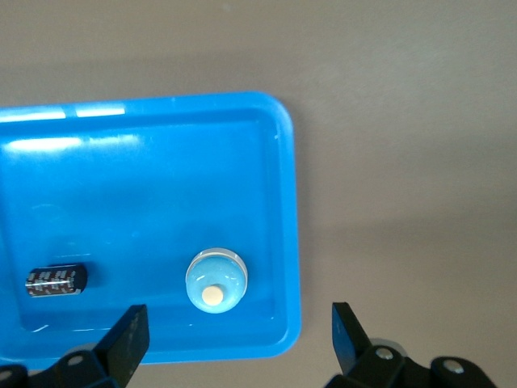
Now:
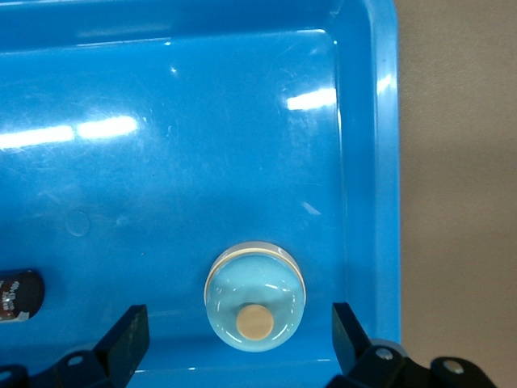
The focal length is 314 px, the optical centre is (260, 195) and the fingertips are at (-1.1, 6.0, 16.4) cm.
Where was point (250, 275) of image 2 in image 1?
[211, 268]
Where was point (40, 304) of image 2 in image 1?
[85, 284]
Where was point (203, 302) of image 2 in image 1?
[185, 284]
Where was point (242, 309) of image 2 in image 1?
[206, 288]
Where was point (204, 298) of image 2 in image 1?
[186, 282]
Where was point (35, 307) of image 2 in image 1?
[83, 286]
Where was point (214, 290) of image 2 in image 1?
[191, 277]
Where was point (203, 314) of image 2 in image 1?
[186, 291]
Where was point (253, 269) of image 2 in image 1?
[213, 265]
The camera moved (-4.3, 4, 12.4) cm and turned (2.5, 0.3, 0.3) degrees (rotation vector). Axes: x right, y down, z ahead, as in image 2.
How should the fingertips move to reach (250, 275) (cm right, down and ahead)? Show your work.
In image 1: (211, 268)
Lens distortion: small
With the camera's turn undone = (211, 268) rotated by (-2.5, -0.3, -0.3) degrees = (209, 283)
Parallax in x = 209 - 250 = -41 px
Pixels from centre = 209 - 260 = -51 px
Depth = (focal length × move right - pixels from centre × move ahead) / parallax = (314 × (-4.3) - (-51) × 12.4) / (-41) = (-1350.2 - (-632.4)) / (-41) = -717.8 / (-41) = 17.5 cm
Right of the camera = (x - centre x) × depth / focal length = (250 - 260) × 17.5 / 314 = -0.6 cm
Down from the camera = (y - centre y) × depth / focal length = (275 - 195) × 17.5 / 314 = 4.5 cm
From the fingertips = (right, down, depth) - fingertips = (-0.6, 4.5, 17.5) - (-1.1, 6.0, 16.4) = (0.5, -1.5, 1.1) cm
Is that point where the fingertips would close? maybe
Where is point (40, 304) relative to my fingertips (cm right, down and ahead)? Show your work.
In image 1: (85, 284)
Lens distortion: small
With the camera's turn undone = (85, 284) rotated by (-2.5, -0.3, -0.3) degrees = (81, 300)
Parallax in x = 81 - 40 = 41 px
Pixels from centre = 81 - 260 = -179 px
Depth = (focal length × move right - pixels from centre × move ahead) / parallax = (314 × (-4.3) - (-179) × 12.4) / 41 = (-1350.2 - (-2219.6)) / 41 = 869.4 / 41 = 21.2 cm
Right of the camera ≈ -15.0 cm
Down from the camera ≈ 7.5 cm
From the fingertips = (right, down, depth) - fingertips = (-15.0, 7.5, 21.2) - (-1.1, 6.0, 16.4) = (-13.9, 1.5, 4.8) cm
Is that point where the fingertips would close? no
